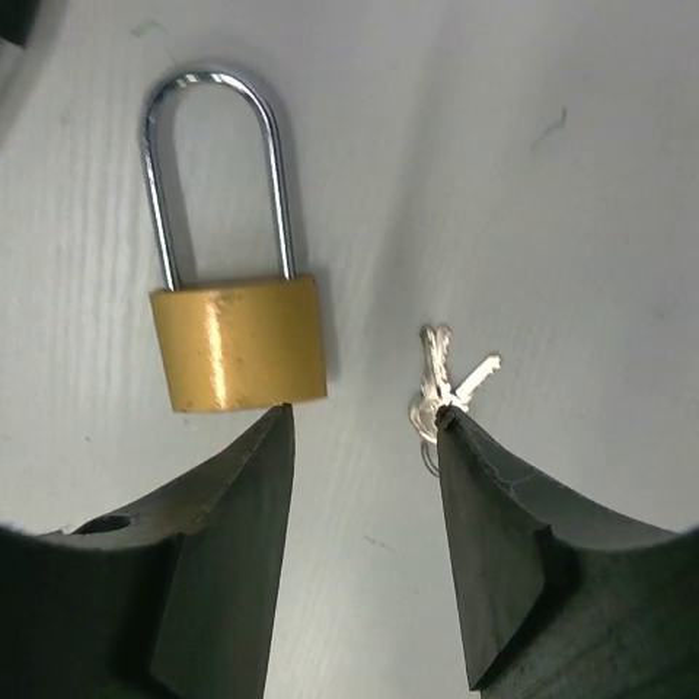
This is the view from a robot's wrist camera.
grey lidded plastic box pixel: no grey lidded plastic box visible
